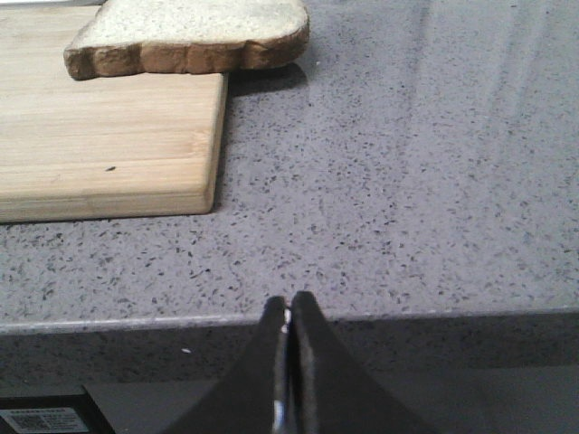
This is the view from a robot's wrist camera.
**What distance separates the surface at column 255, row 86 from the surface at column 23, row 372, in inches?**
Around 7.8 in.

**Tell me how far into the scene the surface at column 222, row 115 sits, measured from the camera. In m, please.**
Around 0.241 m.

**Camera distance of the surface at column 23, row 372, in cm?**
Around 16.5 cm.

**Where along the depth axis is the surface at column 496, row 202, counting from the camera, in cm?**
Around 19.4 cm.

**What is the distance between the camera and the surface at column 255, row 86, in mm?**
Around 284 mm.

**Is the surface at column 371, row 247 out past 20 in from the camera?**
No.

